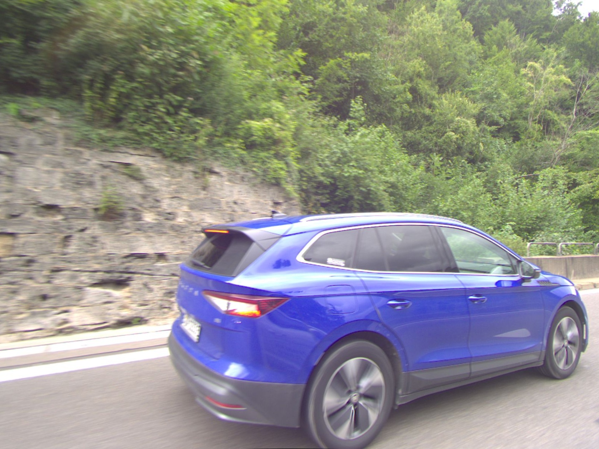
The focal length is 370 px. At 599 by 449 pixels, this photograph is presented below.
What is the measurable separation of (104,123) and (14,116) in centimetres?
126

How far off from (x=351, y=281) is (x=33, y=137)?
565 cm

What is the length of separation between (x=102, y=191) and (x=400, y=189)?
950cm

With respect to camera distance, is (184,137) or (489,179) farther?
(489,179)

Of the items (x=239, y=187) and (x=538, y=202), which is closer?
(x=239, y=187)

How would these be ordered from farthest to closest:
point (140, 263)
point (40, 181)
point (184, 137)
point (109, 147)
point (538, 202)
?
point (538, 202)
point (184, 137)
point (109, 147)
point (40, 181)
point (140, 263)

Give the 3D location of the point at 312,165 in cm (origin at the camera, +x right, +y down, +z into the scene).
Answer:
(32, -139, 915)

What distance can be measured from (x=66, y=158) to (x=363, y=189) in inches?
290

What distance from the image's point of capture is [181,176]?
21.8 ft

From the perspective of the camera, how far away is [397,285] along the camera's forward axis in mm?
2739

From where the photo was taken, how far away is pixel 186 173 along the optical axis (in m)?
6.73

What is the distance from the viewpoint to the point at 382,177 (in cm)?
1148

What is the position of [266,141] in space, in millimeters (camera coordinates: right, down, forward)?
(-725, -1737, 8052)

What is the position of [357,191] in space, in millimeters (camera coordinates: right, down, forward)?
(1631, -874, 10330)

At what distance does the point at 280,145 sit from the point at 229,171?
1405 mm

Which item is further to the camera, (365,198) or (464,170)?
(464,170)

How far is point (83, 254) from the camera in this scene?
1.84 meters

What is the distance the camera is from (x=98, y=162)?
19.5 feet

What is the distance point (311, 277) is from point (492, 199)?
19.2m

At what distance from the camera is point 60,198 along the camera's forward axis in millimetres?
5534

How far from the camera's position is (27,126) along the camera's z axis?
223 inches

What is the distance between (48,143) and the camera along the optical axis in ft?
18.8

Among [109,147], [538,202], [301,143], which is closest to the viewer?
[109,147]
